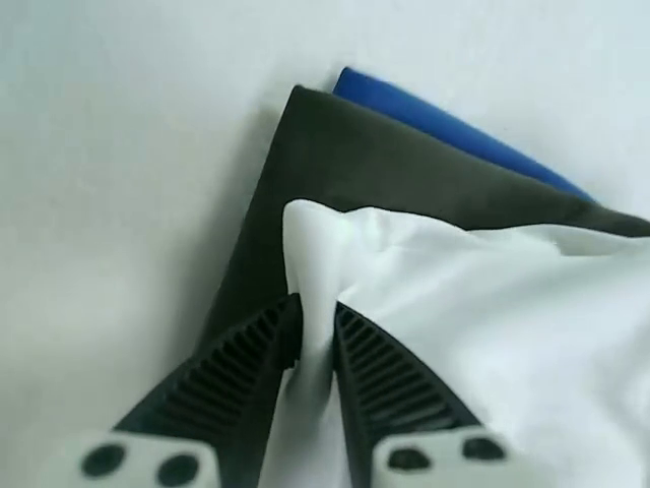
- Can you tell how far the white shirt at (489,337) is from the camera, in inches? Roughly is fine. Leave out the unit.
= 6
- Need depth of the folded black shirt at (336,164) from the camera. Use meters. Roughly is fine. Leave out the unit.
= 0.15
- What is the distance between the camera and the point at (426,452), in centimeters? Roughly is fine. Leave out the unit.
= 8
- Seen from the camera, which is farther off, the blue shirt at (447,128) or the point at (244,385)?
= blue shirt at (447,128)
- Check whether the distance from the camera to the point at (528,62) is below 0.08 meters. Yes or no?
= no
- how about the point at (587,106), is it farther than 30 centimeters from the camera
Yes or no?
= no
